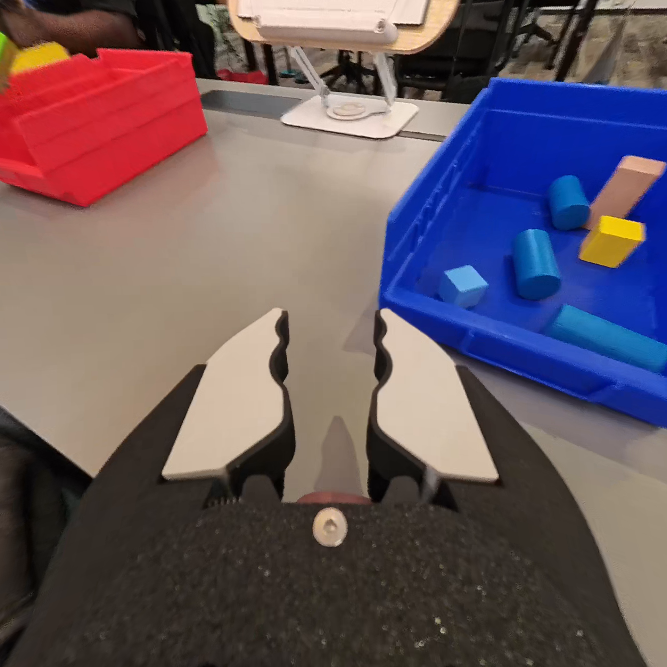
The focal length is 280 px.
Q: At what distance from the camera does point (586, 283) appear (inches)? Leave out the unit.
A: 10.0
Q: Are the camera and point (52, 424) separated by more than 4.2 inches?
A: yes
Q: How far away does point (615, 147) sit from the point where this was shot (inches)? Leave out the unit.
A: 11.1
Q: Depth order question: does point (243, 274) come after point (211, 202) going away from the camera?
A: no
